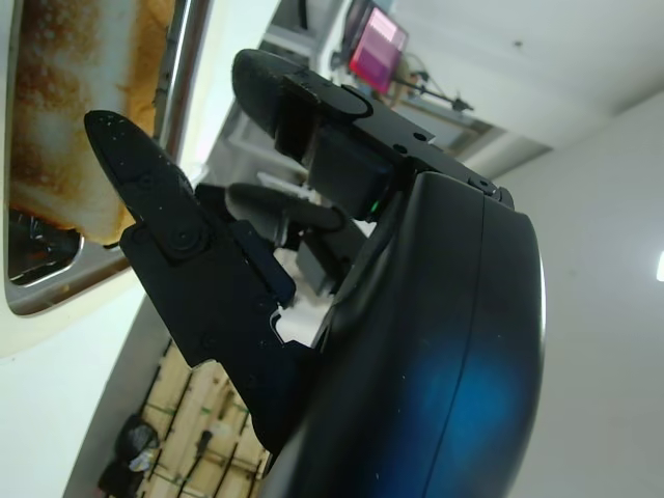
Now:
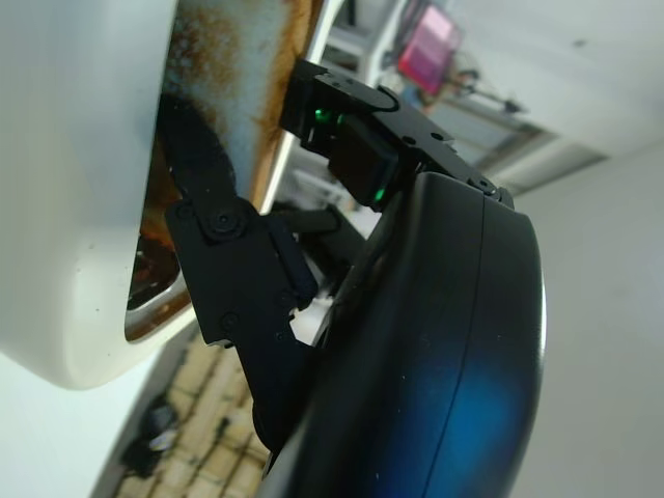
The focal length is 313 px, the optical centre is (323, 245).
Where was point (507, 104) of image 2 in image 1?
[456, 102]
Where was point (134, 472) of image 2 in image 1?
[116, 495]
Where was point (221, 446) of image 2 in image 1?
[205, 460]
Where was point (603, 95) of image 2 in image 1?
[544, 89]
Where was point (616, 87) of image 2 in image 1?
[556, 80]
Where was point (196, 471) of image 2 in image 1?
[181, 488]
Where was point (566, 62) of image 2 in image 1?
[509, 59]
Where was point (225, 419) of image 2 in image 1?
[206, 433]
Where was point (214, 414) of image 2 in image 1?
[194, 428]
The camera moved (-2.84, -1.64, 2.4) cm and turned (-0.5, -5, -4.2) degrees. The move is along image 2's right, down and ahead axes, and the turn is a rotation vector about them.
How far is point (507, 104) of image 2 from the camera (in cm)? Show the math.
Match in image 1: (456, 102)
Lens distortion: small
Without the rotation = (456, 102) rotated by (0.5, 5, 4.2) degrees = (501, 104)
Disparity in x = 501 - 507 = -6 px, too small to triangulate
Depth ≈ 329.6 cm
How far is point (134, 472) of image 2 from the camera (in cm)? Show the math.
Match in image 1: (116, 495)
Lens distortion: too large to triangulate
Depth ≈ 307.6 cm
